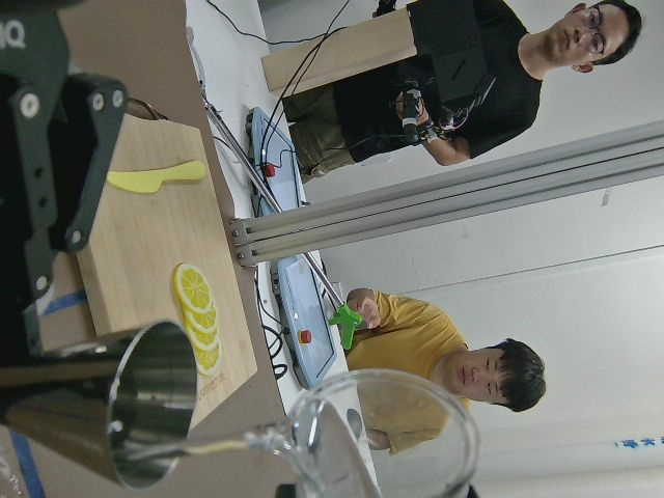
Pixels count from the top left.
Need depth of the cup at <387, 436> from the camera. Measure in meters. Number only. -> 0.152
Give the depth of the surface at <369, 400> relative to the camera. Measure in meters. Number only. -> 0.158
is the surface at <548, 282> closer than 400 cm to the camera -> yes
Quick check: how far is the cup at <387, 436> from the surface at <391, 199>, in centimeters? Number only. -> 47.8
